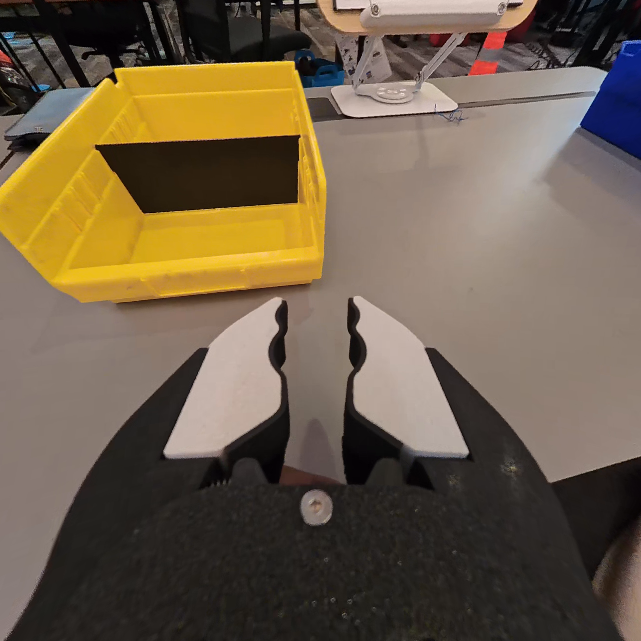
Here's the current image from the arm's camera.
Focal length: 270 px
### Let me check the distance from the dark divider panel at pixel (208, 173) to point (363, 14). Measure in millimeters. Answer in a sentence.
In the real scene, the dark divider panel at pixel (208, 173) and point (363, 14) are separated by 330 mm, point to point.

### The dark divider panel at pixel (208, 173) is it farther from camera than point (363, 14)?
no

### Based on this photo, what's the distance between point (493, 242) and point (431, 193) (millimeters)? Answer in a sentence.
Measured in 3D, the distance from point (493, 242) to point (431, 193) is 107 mm.

### Point (340, 225) and point (490, 459): which of them is farther from the lens? Answer in a sentence.
As for point (340, 225) and point (490, 459), the farther away is point (340, 225).

### How far back from the lens is point (431, 193) (millimeters)? Answer in a sentence.
Seen from the camera, point (431, 193) lies at a depth of 354 mm.

### I'd like the distance from the camera to point (493, 242). Measure in millimeters. Answer in a sentence.
The camera depth at point (493, 242) is 299 mm.

### how far away is point (341, 312) from the camera in this shot
Measure in millimeters. Answer in a sentence.
Seen from the camera, point (341, 312) lies at a depth of 245 mm.

